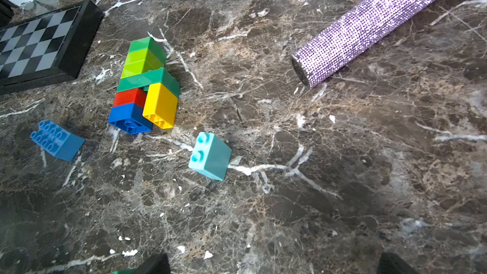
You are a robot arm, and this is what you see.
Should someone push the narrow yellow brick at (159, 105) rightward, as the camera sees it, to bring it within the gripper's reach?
yes
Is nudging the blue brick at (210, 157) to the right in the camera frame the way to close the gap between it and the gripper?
yes
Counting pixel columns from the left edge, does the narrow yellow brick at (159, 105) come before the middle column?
yes
